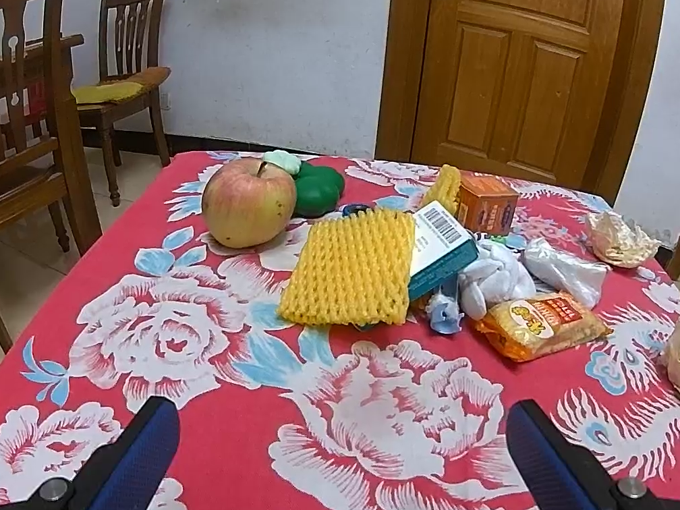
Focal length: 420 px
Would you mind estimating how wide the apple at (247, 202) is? I'd say 7.2 cm.
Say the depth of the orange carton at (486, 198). Its depth is about 33.9 cm.
